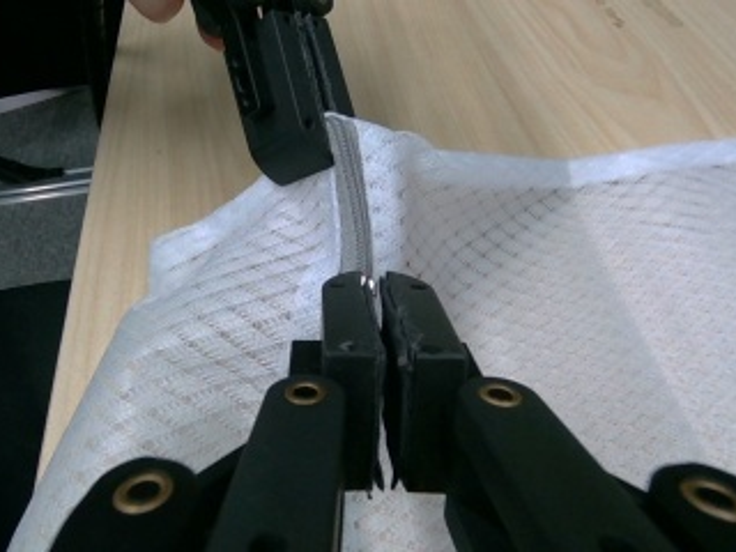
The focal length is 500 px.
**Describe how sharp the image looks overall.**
The image is slightly soft and grainy, but the main objects are still clear.

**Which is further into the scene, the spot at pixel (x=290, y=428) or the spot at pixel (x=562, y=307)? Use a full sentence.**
Out of the spot at pixel (x=290, y=428) and the spot at pixel (x=562, y=307), the one further from the camera is the spot at pixel (x=562, y=307).

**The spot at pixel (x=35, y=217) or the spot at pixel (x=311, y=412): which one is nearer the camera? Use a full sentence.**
Of the two, the spot at pixel (x=35, y=217) and the spot at pixel (x=311, y=412), the one nearest the camera is the spot at pixel (x=311, y=412).

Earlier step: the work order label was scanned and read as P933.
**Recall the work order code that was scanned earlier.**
P933

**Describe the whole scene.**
A black gripper in the foreground is at a grey zipper on a white mesh fabric item, while another black gripper is at the far end of the zipper. The fabric lies on a light wood-grain table, and part of a person's fingers shows at the top. A grey floor area and dark shapes are visible on the left.

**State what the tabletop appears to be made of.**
The tabletop appears to be made of light-coloured wood or a wood-look laminate.

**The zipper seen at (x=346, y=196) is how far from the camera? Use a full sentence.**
The depth of the zipper seen at (x=346, y=196) is 0.128 m.

